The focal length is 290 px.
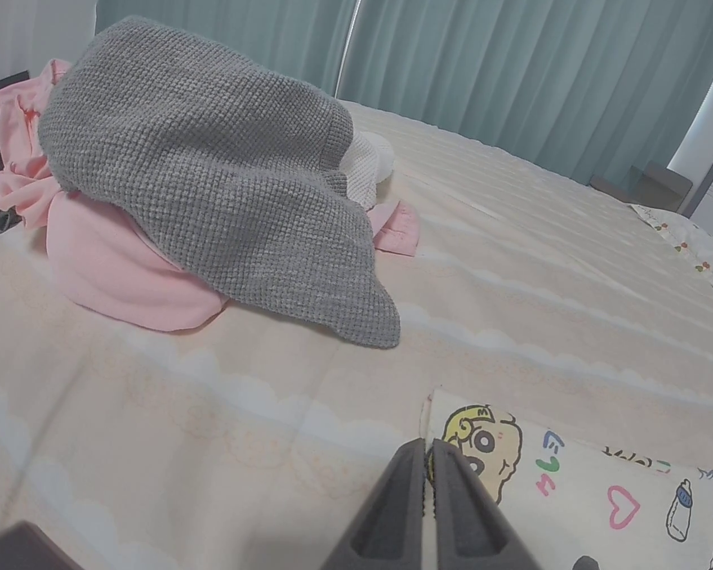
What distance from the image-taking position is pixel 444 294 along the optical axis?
0.189 metres

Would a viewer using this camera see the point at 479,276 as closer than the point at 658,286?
Yes

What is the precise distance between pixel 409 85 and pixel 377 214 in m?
1.157

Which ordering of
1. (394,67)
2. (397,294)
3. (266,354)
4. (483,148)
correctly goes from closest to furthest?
(266,354), (397,294), (483,148), (394,67)

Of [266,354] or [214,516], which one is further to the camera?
[266,354]

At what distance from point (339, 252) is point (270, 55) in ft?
4.573

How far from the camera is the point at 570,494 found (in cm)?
8.2

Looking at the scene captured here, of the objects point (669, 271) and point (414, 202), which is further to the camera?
point (669, 271)

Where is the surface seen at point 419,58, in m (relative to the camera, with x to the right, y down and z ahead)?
(0.209, -0.922, 0.990)

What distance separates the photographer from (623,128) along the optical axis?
90.9 centimetres

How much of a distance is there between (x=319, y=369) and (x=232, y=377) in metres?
0.039

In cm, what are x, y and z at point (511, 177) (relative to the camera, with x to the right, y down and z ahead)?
(32.0, -23.6, 54.3)

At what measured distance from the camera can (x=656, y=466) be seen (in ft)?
0.277

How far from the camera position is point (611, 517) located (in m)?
0.071

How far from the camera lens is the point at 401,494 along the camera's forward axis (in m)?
0.065

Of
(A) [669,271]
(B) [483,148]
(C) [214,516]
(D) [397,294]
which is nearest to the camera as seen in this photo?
(C) [214,516]

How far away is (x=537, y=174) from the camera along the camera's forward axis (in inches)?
27.03

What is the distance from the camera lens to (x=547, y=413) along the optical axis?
121 mm

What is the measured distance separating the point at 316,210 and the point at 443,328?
98 mm

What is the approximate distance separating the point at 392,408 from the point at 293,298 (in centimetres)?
6.9

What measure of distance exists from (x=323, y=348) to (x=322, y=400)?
28 millimetres

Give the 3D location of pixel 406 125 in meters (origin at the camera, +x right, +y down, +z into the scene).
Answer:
(0.124, -0.453, 0.758)

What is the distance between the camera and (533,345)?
161mm
